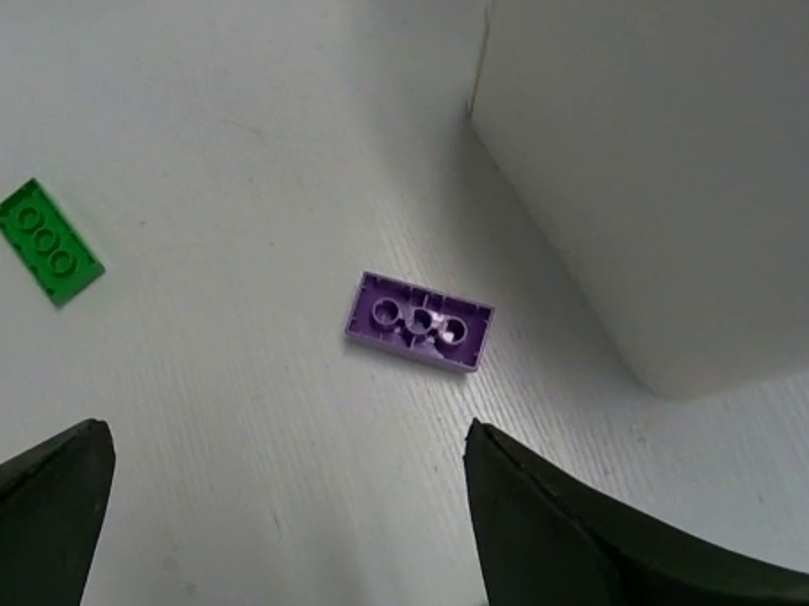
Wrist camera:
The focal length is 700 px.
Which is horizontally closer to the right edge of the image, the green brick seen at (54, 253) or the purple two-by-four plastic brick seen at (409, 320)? the purple two-by-four plastic brick
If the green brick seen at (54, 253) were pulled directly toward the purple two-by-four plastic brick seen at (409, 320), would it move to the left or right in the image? right
